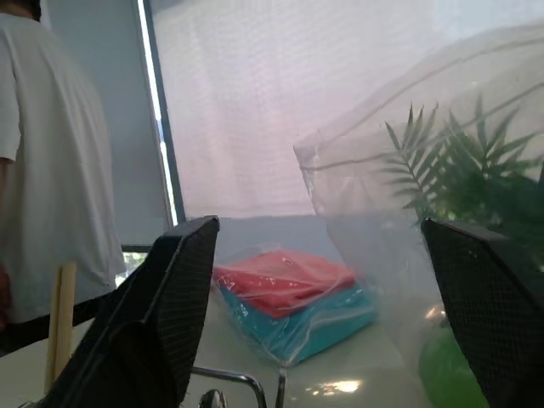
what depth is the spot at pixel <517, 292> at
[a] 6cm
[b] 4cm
[a] 6cm
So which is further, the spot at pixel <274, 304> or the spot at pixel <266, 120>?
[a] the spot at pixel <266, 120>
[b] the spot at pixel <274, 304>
[a] the spot at pixel <266, 120>
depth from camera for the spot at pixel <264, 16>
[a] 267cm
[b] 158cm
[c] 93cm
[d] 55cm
[c] 93cm
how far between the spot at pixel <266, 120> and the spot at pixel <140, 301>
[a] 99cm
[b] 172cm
[a] 99cm
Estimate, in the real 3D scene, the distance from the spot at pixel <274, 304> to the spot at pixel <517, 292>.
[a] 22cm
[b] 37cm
[b] 37cm
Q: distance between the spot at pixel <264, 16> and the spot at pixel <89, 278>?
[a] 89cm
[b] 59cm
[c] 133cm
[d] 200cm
[a] 89cm
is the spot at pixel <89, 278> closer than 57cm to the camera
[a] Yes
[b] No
[b] No
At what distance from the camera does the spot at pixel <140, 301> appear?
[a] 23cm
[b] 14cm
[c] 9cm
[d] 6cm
[d] 6cm
